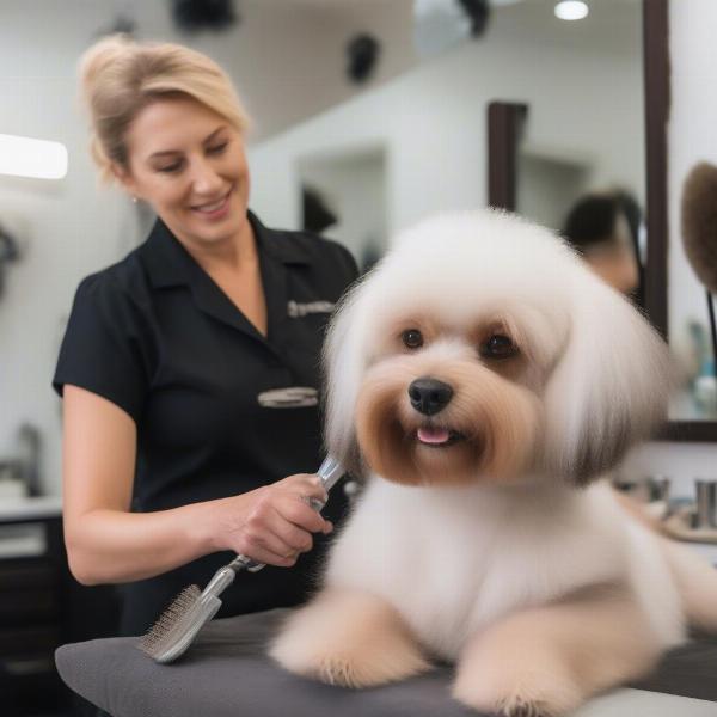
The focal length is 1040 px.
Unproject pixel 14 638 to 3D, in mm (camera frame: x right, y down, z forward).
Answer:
(-973, 794, 2957)

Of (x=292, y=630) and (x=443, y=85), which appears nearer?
(x=292, y=630)

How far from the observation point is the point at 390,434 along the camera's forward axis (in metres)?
0.94

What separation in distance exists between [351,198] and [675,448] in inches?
43.0

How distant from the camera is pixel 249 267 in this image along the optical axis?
1521 millimetres

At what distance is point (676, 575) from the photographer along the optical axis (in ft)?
3.91

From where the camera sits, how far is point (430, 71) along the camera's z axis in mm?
2723

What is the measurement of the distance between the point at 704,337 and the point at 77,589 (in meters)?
1.85

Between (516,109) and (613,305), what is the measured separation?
1.61m

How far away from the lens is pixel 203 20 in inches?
127

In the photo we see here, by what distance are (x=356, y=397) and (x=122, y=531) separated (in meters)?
0.36

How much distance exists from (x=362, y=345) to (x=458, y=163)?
1649 mm

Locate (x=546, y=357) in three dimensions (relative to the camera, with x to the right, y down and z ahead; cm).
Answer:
(17, 0, 96)

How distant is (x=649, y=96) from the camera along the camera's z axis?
2283mm

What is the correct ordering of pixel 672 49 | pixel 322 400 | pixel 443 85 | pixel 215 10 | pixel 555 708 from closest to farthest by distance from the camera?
pixel 555 708, pixel 322 400, pixel 672 49, pixel 443 85, pixel 215 10

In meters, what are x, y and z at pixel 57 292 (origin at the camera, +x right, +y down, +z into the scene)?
(-0.90, -0.20, 3.11)

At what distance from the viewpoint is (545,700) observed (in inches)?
31.1

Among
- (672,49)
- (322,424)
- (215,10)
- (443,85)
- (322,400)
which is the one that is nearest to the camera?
(322,400)

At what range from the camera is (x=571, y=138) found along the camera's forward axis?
7.80ft

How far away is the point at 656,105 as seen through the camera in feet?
7.48

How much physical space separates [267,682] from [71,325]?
0.65 metres

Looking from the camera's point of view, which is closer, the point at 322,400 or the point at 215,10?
the point at 322,400

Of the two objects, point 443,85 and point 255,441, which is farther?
point 443,85
